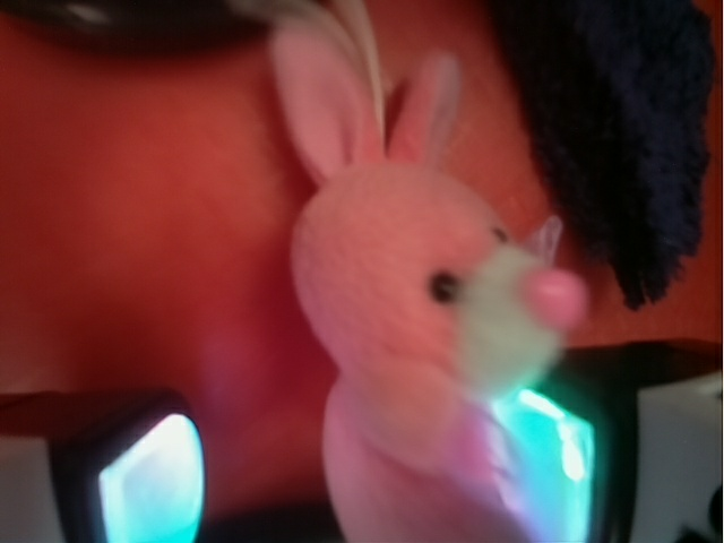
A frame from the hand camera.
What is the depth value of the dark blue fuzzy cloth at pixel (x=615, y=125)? 74 mm
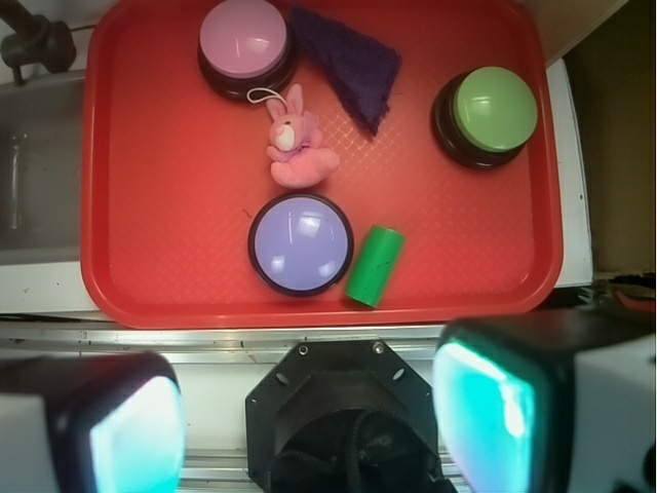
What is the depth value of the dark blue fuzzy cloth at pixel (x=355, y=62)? 276 mm
